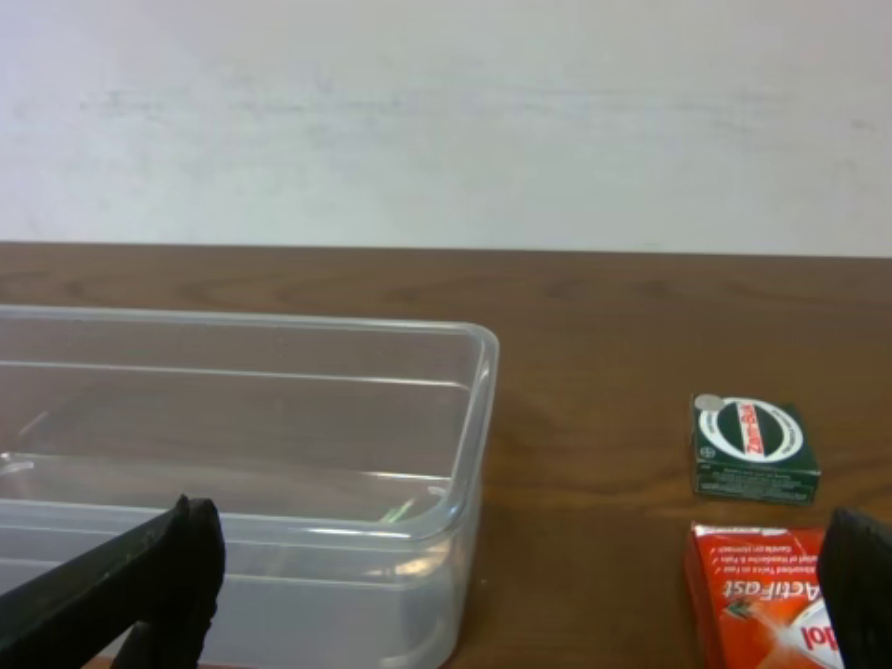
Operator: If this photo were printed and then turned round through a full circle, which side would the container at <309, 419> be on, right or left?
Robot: left
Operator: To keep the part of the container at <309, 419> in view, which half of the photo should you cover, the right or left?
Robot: right
